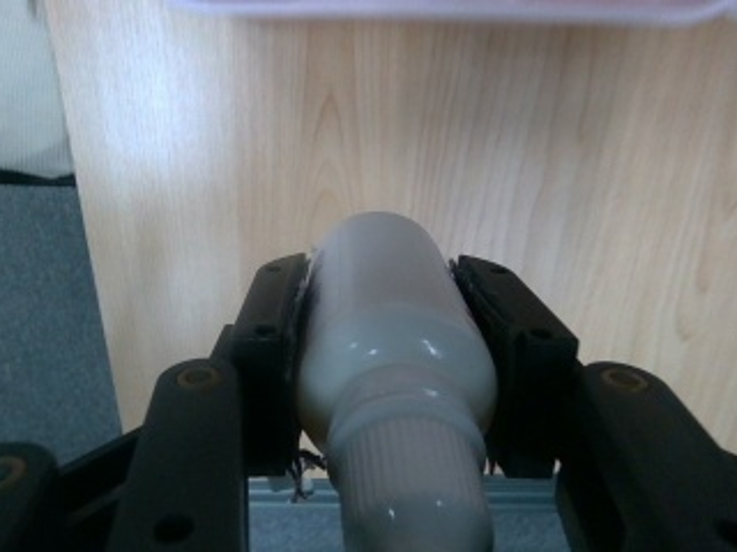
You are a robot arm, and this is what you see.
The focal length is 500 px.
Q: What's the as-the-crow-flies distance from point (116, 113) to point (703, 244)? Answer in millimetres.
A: ~323 mm
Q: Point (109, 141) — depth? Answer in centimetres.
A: The camera is 23.3 cm from point (109, 141).
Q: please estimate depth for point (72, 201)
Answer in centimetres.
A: It's 78.9 cm away.
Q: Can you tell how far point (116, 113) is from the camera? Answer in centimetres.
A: Roughly 22.9 cm from the viewpoint.
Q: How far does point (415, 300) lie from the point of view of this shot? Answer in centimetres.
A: 7.8 cm from the camera.
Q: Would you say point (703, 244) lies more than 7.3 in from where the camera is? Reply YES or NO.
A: YES
